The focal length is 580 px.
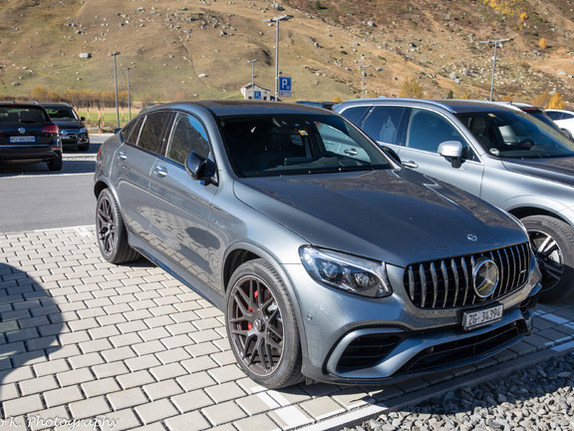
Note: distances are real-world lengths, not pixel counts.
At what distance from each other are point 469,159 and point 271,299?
3.50 metres

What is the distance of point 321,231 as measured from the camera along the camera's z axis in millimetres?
3332

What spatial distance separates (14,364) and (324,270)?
7.45 ft

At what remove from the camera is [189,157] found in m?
4.17

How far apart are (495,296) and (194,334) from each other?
225 cm

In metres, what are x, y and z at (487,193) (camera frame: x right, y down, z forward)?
(2.02, -0.23, 5.76)

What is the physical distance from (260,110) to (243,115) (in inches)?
9.0

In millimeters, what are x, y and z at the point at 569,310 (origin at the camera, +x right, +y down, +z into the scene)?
(2564, 864, 5192)

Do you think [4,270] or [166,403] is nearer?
[166,403]

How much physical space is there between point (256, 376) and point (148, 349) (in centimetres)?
98

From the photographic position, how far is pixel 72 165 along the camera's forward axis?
15.5m

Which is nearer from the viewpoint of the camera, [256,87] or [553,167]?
[553,167]

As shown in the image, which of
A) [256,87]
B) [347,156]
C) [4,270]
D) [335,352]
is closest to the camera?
[335,352]

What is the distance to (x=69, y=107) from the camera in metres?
20.1

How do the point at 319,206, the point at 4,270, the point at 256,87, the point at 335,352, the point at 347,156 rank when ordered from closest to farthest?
the point at 335,352 < the point at 319,206 < the point at 347,156 < the point at 4,270 < the point at 256,87

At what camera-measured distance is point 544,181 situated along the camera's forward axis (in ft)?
17.5

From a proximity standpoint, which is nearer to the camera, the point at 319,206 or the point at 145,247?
the point at 319,206

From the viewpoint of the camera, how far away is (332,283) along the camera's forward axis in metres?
3.13

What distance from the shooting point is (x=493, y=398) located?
363 cm

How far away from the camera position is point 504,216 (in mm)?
4067

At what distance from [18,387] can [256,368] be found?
148cm

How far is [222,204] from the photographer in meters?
4.00

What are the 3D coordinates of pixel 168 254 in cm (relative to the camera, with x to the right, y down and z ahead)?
(-99, 33, 484)
